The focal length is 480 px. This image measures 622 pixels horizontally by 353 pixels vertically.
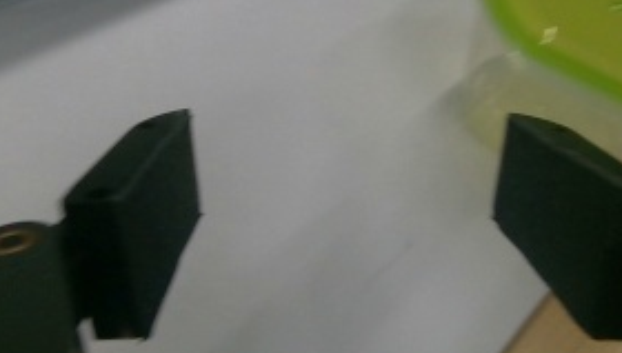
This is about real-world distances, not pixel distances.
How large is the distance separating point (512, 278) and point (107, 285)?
0.466ft

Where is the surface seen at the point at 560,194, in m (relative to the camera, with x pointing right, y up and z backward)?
(0.046, -0.003, -0.088)

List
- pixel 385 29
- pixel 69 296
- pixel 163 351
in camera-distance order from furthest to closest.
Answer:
pixel 385 29 > pixel 163 351 > pixel 69 296

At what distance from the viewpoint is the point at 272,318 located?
0.508 ft

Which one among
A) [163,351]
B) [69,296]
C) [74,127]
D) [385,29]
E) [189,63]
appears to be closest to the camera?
[69,296]

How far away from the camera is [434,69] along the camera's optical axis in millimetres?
224

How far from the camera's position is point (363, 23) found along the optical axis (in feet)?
0.776

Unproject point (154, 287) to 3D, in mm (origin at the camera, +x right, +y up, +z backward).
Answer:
(-27, -19, -84)

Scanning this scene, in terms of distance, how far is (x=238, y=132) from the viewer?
193 millimetres

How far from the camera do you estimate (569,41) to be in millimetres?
154

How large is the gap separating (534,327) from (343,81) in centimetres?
12.3

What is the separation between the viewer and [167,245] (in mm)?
89

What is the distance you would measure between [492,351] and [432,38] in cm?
14.8

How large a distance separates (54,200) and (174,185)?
0.099 m

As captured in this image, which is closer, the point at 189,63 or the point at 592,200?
the point at 592,200

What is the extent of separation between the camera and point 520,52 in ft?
0.470

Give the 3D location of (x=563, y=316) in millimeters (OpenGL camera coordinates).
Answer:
(87, -48, -166)

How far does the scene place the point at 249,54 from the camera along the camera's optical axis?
0.217m

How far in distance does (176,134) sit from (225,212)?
0.082m

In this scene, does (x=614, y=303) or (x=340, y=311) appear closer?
(x=614, y=303)

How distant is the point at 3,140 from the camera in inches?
7.04

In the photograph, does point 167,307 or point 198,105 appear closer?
point 167,307
